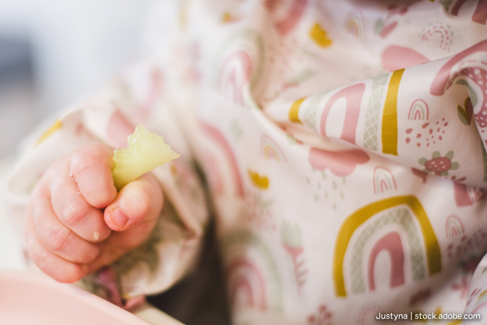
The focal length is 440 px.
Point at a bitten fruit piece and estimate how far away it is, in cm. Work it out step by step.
Position in the image: (140, 156)
Edges: (113, 177), (163, 140)
Size in pixels = √((163 - 113)² + (177 - 140)²) = 62 px
Actual size ≈ 2.1 cm
Distance = focal length · actual size / size in pixels = 440 · 2.1 / 62 = 14.9 cm
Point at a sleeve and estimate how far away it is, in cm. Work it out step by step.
Position in the image: (171, 176)
Edges: (95, 96), (177, 279)
Size in pixels = √((177 - 95)² + (279 - 96)²) = 201 px
Actual size ≈ 8.9 cm
Distance = focal length · actual size / size in pixels = 440 · 8.9 / 201 = 19.5 cm
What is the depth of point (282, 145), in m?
0.18
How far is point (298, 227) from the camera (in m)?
0.18
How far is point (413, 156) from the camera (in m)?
0.16
